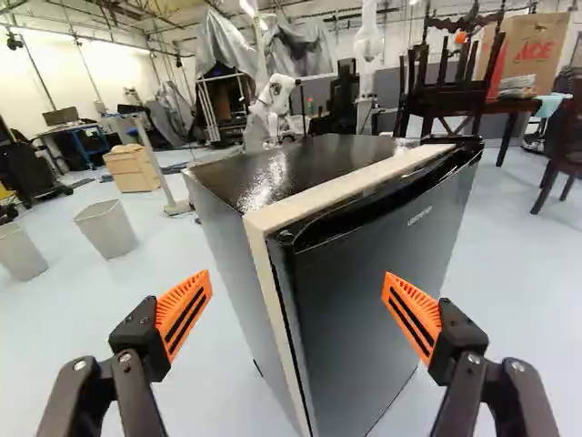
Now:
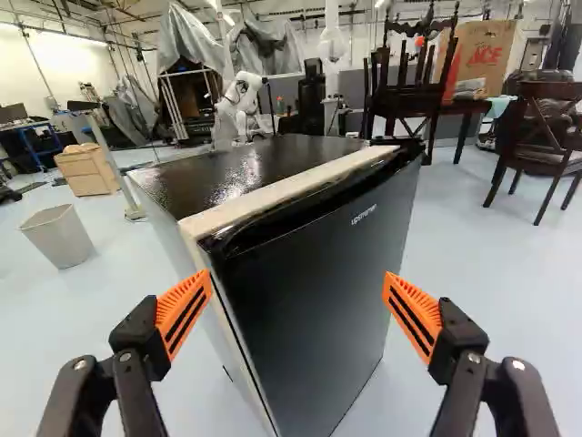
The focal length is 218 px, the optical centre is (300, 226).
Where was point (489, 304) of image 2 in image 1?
[537, 320]
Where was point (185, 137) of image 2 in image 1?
[218, 139]
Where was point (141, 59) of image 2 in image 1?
[180, 65]
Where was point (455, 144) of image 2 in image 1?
[498, 145]
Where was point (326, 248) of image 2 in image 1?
[381, 248]
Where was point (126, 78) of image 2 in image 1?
[166, 84]
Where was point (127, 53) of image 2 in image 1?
[168, 59]
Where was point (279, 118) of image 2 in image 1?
[310, 119]
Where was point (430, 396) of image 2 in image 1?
hidden
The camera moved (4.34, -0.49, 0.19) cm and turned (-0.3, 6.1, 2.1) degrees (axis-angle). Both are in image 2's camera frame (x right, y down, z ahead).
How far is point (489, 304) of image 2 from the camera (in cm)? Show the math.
Match in image 1: (537, 320)
Lens distortion: too large to triangulate
Depth ≈ 101.1 cm
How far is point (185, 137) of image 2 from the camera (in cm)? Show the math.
Match in image 1: (218, 139)
Lens distortion: small
Without the rotation = (218, 139) rotated by (0.3, -6.1, -2.1) degrees = (187, 137)
Disparity in x = 187 − 185 = 2 px, too small to triangulate
Depth ≈ 519.5 cm
